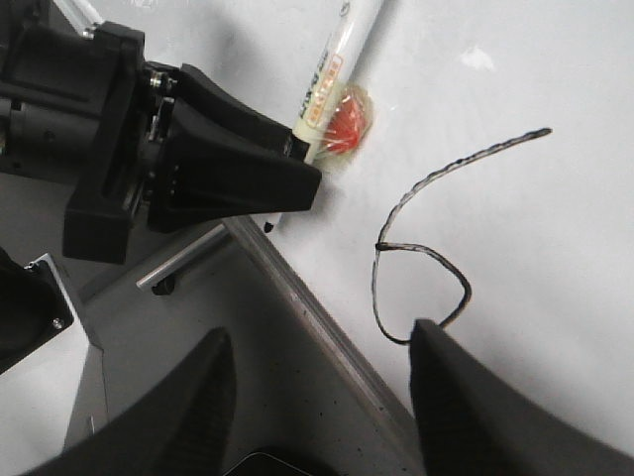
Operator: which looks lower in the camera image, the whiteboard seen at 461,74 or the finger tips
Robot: The finger tips are lower in the camera image.
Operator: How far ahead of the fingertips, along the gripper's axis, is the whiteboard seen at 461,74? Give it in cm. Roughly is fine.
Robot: 11 cm in the pointing direction.
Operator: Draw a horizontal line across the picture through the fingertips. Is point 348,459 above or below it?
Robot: Point 348,459 appears below the fingertips in the picture.
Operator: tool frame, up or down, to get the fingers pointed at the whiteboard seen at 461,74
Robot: Shift up.
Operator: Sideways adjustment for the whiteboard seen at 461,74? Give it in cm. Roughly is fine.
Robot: That's 6 cm to the right.
